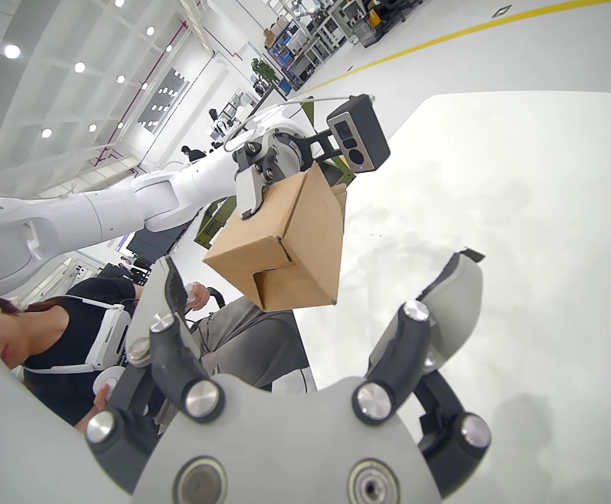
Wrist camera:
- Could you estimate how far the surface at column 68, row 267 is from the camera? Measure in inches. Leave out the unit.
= 131.6
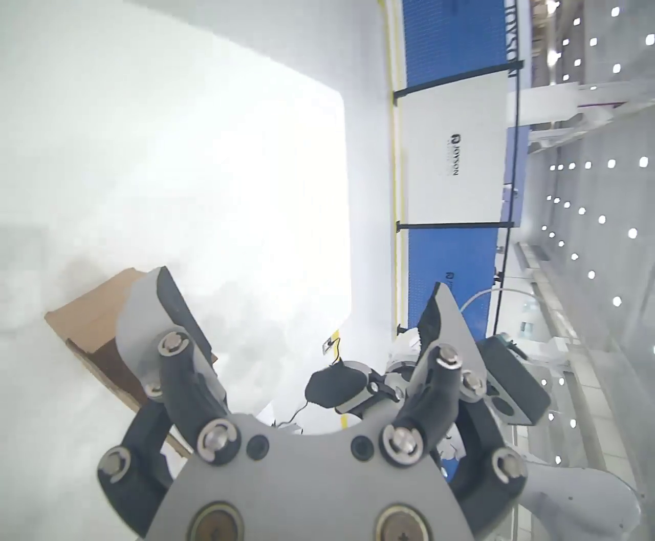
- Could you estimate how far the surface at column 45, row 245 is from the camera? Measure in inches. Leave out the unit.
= 7.6
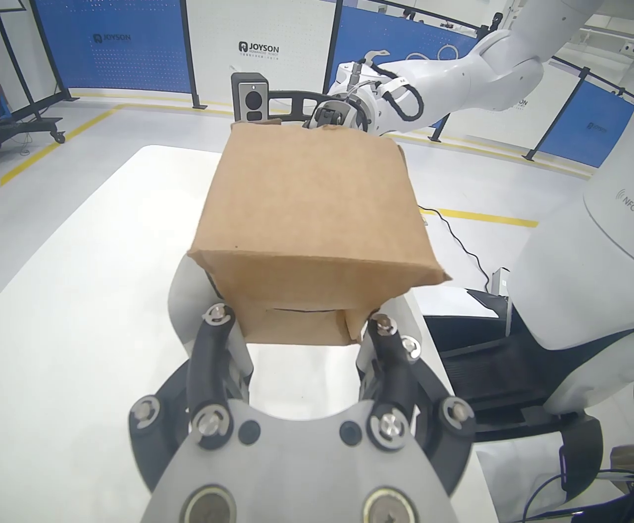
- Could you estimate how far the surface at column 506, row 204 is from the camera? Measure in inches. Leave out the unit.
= 80.4
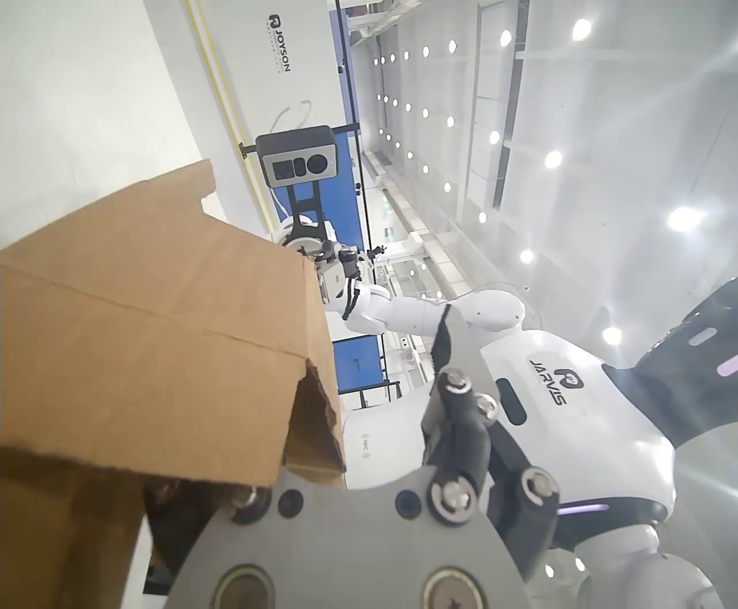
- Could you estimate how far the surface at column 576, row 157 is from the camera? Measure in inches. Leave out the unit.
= 141.1
